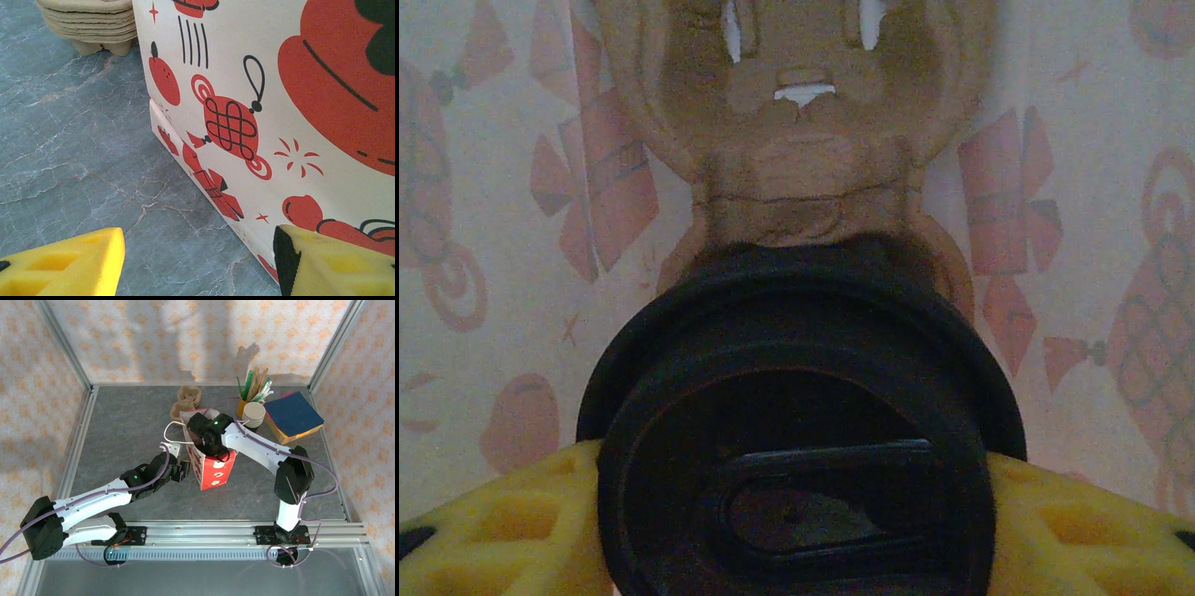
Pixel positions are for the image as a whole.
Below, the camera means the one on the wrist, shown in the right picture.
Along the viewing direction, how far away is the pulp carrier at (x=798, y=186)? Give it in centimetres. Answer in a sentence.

The pulp carrier at (x=798, y=186) appears at a camera distance of 11 centimeters.

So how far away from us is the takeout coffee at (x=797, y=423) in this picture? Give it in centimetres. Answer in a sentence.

Along the camera's viewing axis, the takeout coffee at (x=797, y=423) is 8 centimeters out.

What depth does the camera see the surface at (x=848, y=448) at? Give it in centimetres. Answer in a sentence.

The surface at (x=848, y=448) sits 8 centimeters from the camera.

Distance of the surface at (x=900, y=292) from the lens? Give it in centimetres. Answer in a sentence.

In this image, the depth of the surface at (x=900, y=292) is roughly 8 centimeters.

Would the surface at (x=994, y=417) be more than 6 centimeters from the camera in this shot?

Yes.

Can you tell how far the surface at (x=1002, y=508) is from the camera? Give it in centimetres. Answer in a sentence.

Measured from the camera, the surface at (x=1002, y=508) is 7 centimeters away.

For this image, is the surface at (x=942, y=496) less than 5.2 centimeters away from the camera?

No.

